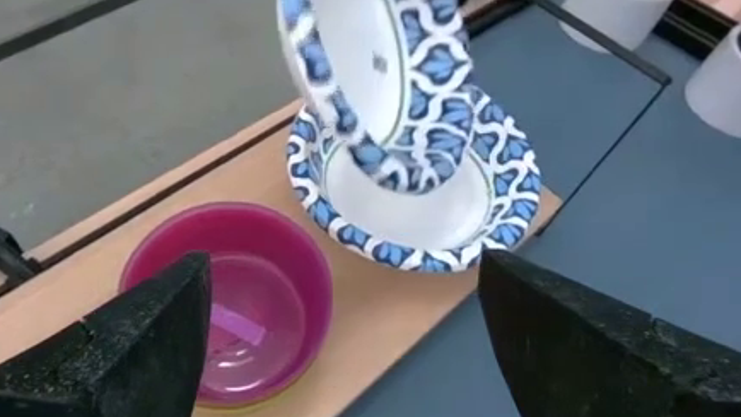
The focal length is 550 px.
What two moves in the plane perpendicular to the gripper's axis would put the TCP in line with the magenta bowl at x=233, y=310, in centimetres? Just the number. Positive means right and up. [-5.0, -13.5]
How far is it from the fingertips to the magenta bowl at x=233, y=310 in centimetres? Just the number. 24.2
